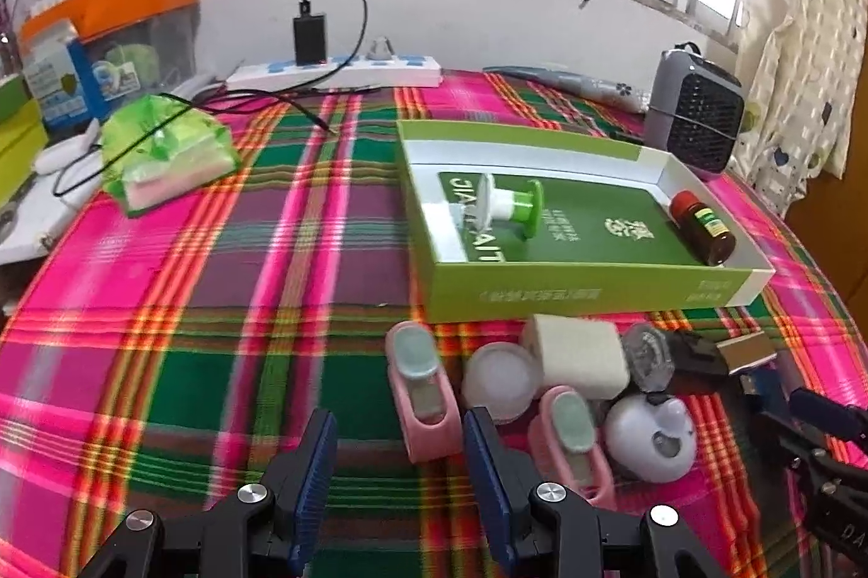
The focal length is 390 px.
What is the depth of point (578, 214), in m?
0.23
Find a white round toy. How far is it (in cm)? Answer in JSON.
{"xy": [651, 440], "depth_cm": 11.4}
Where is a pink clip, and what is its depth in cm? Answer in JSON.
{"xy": [438, 440], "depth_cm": 11.9}
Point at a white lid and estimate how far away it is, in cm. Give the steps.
Location: (501, 372)
Edge pixels: (468, 360), (532, 399)
Span in pixels = √((532 − 468)² + (399 − 360)²) = 75 px
True span ≈ 2.7 cm
Distance = focal length × true span ÷ span in pixels = 390 × 2.7 ÷ 75 = 14.0 cm
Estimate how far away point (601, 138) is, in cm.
24.5
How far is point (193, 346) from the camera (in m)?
0.16
